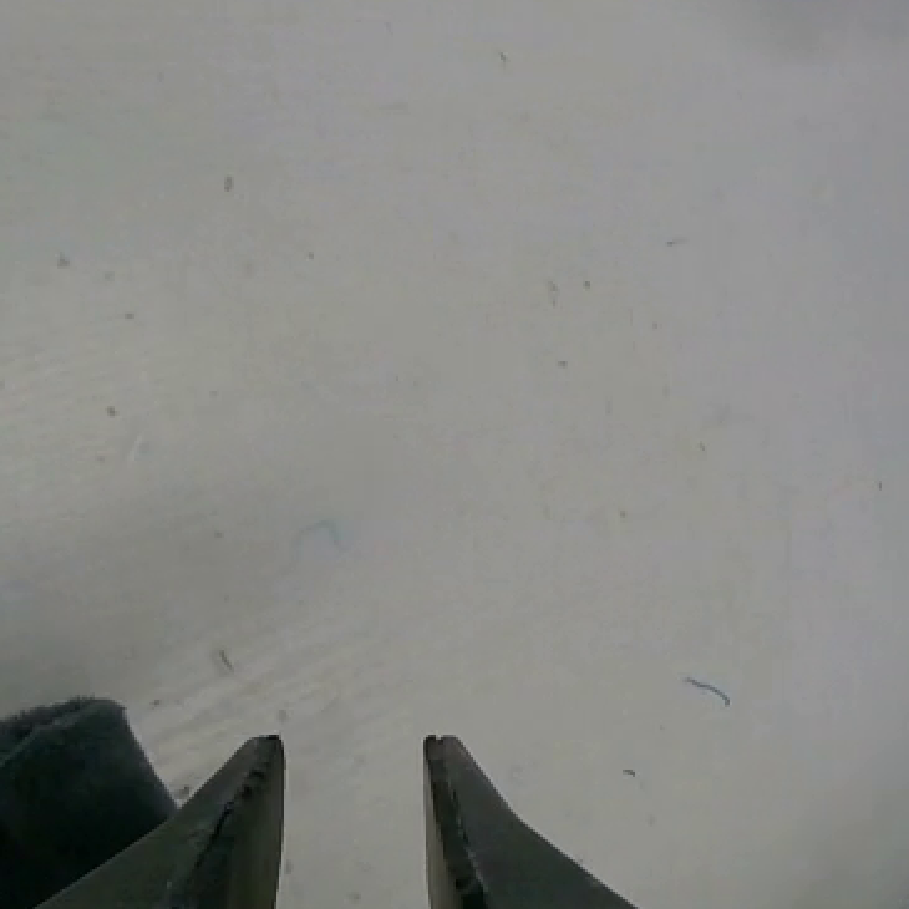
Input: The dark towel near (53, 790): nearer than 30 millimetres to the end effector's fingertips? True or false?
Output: false
